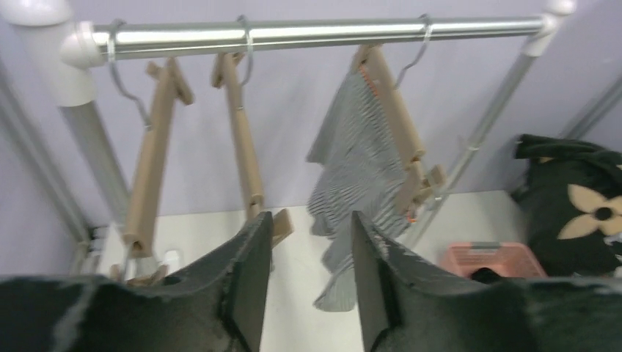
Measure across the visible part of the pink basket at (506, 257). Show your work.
Physical size ≈ 21.9 cm
Opposite edges: (442, 259), (536, 260)
Size in the image = sqrt((536 - 442)^2 + (260 - 259)^2) = 94 px
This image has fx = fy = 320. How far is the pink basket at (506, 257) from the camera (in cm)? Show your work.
Distance = focal length * physical size / size in the image = 320 * 21.9 / 94 = 74.6 cm
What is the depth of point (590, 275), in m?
0.62
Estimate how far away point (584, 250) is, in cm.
63.6
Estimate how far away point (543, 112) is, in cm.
78.3
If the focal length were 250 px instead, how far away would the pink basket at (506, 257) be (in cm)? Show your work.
Distance = focal length * physical size / size in the image = 250 * 21.9 / 94 = 58.2 cm
